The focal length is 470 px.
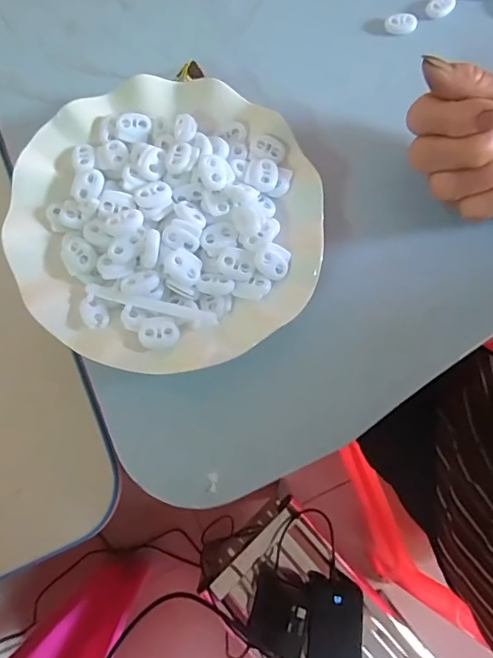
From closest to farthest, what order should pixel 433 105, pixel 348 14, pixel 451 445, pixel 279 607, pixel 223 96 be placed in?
pixel 433 105 < pixel 223 96 < pixel 348 14 < pixel 451 445 < pixel 279 607

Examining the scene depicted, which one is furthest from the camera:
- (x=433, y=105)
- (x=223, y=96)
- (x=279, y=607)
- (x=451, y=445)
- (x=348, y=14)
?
(x=279, y=607)

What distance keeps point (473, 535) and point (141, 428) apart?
0.297 metres

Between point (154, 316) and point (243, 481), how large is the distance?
0.334ft

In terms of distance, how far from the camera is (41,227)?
0.265m

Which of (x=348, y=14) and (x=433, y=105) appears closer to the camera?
(x=433, y=105)

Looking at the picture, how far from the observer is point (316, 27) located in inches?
12.79

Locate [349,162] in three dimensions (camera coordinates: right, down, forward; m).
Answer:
(0.068, -0.111, 0.308)

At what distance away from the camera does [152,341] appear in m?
0.252

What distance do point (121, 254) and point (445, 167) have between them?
183 mm

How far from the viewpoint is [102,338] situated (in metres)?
0.254

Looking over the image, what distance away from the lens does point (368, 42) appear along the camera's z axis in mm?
326

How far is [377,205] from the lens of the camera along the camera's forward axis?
29.9 centimetres

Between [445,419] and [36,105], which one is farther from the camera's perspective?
[445,419]

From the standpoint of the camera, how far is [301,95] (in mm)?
318

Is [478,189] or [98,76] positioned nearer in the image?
[478,189]

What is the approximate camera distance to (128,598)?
77.3 centimetres

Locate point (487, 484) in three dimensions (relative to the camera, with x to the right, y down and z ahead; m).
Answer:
(0.189, 0.120, 0.414)

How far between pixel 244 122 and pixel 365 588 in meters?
0.740

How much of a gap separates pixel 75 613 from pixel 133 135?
2.296ft

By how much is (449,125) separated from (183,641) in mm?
953

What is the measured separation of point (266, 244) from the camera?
264 millimetres

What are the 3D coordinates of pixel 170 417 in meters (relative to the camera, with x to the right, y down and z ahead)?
(-0.044, 0.049, 0.273)
